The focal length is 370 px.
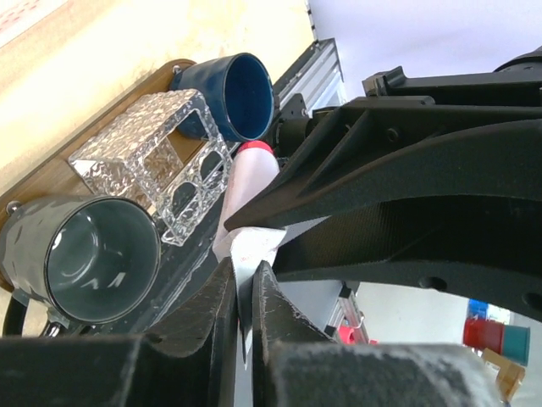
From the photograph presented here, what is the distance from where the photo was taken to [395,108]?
0.138m

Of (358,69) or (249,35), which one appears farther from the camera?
(358,69)

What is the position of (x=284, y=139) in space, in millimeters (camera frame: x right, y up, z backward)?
(21, 103, -588)

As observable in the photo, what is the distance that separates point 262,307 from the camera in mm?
92

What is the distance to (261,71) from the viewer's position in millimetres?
398

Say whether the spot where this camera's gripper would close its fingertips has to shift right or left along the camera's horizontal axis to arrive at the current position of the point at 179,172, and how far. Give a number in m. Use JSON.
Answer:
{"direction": "left", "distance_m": 0.070}

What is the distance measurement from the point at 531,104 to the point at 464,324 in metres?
2.857

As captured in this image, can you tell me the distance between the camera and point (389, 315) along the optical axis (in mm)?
2706

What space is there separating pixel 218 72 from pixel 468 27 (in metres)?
0.529

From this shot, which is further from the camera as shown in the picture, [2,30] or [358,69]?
[358,69]

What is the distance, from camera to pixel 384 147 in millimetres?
148

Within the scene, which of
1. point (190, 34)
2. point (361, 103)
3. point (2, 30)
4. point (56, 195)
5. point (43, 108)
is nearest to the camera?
point (361, 103)

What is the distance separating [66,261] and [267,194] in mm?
231

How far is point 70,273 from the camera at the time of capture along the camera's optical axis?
31.0cm

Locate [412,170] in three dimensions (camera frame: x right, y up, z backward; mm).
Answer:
(45, 11, -117)

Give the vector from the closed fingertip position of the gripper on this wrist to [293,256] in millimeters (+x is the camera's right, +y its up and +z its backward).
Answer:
(19, 1, -17)

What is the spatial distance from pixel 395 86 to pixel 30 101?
30.0cm

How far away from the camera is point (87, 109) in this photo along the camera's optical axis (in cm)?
34.9

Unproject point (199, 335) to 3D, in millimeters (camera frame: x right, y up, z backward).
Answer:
(-15, -27, -74)

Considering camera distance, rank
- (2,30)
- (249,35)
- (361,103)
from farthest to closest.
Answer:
(249,35) > (2,30) > (361,103)

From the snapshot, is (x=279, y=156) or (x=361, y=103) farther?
(x=279, y=156)

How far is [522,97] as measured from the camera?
0.372ft

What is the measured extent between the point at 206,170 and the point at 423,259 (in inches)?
9.56

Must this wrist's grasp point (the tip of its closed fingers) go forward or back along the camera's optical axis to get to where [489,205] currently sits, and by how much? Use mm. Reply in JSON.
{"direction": "back", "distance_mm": 18}

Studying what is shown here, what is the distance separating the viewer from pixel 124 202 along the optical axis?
260mm

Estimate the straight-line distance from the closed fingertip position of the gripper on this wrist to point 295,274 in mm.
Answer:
23

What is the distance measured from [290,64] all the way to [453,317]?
2518 millimetres
